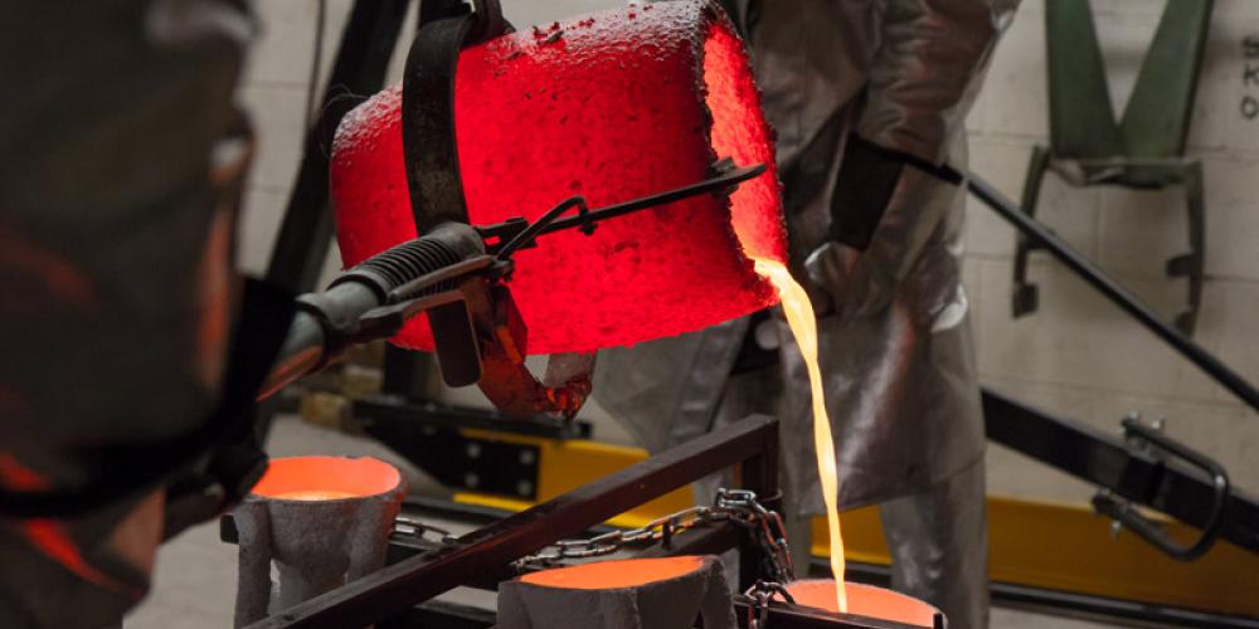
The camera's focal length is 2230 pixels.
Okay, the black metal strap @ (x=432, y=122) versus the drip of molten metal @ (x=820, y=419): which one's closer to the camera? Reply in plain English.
Checking the black metal strap @ (x=432, y=122) against the drip of molten metal @ (x=820, y=419), the one with less depth is the black metal strap.
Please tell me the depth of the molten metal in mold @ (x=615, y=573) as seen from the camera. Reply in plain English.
The camera is separated from the molten metal in mold @ (x=615, y=573) by 220.3 cm.
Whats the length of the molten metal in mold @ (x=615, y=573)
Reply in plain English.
Based on the photo, the length of the molten metal in mold @ (x=615, y=573) is estimated at 17.9 cm.
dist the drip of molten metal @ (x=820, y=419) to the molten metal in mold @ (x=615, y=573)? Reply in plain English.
Going straight from the drip of molten metal @ (x=820, y=419) to the molten metal in mold @ (x=615, y=573) covers 40.9 cm.
